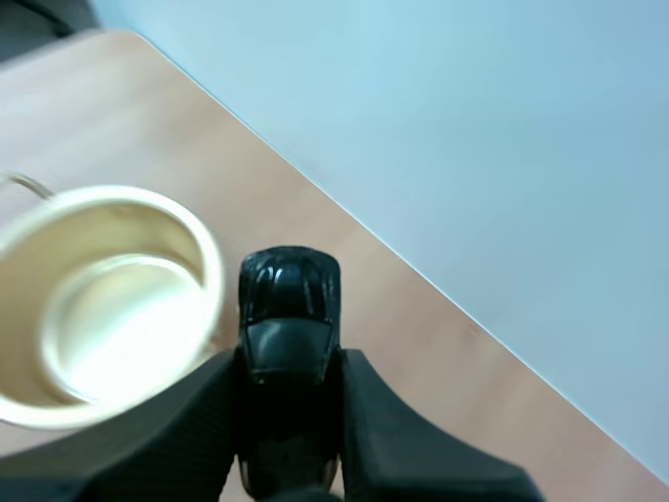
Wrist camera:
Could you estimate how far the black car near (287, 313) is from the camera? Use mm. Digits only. 105
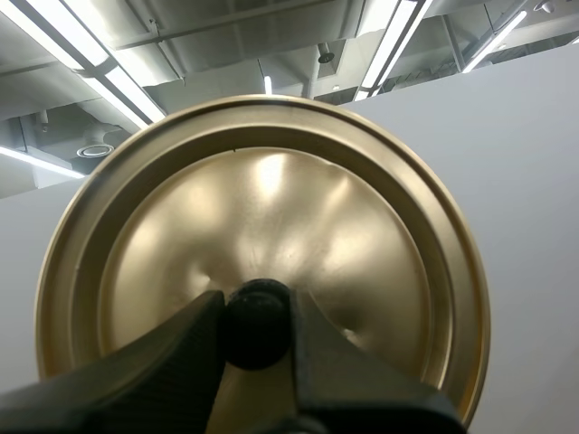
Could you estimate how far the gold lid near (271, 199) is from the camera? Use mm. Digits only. 156
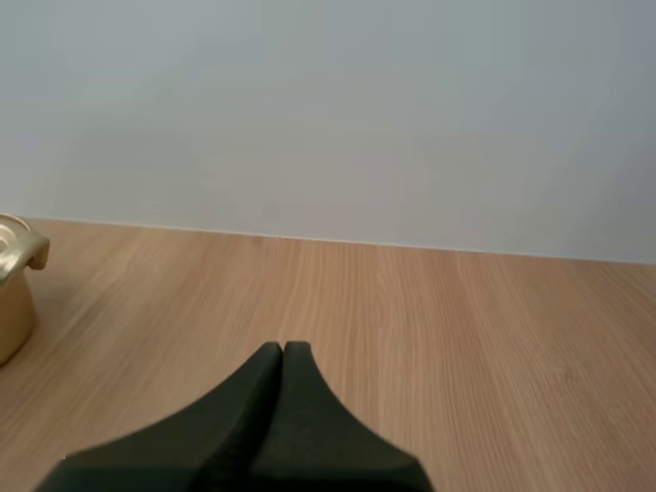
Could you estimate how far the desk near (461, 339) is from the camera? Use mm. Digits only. 318
